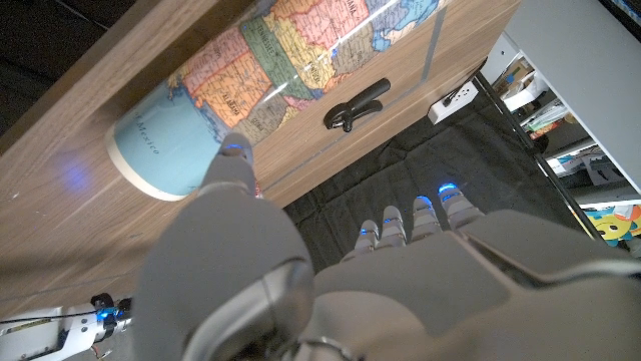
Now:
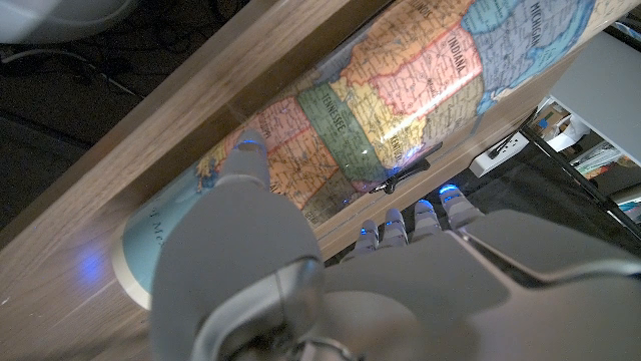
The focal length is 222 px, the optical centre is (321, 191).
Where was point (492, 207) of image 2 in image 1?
[446, 152]
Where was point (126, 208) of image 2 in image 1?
[111, 118]
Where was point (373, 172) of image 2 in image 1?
[299, 90]
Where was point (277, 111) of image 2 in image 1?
[226, 37]
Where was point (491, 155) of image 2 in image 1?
[445, 103]
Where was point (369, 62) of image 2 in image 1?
[289, 2]
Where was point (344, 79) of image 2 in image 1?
[272, 14]
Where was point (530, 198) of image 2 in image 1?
[475, 144]
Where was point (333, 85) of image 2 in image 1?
[265, 18]
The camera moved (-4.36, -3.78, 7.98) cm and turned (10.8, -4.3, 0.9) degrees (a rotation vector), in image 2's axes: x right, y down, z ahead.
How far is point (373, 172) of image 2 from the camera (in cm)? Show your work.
Match in image 1: (299, 90)
Lens distortion: small, but non-square pixels can throw off triangulation
Depth ≈ 15.9 cm
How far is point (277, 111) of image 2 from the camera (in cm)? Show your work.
Match in image 1: (226, 37)
Lens distortion: small, but non-square pixels can throw off triangulation
Depth ≈ 15.2 cm
